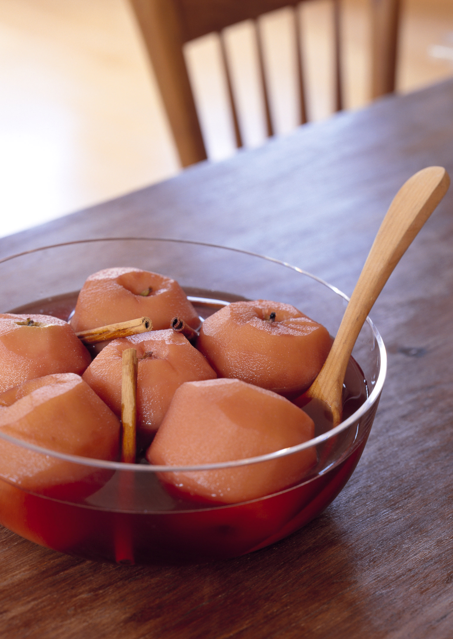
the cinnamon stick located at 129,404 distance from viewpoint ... 42.2 cm
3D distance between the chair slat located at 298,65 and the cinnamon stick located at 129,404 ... 84.1 cm
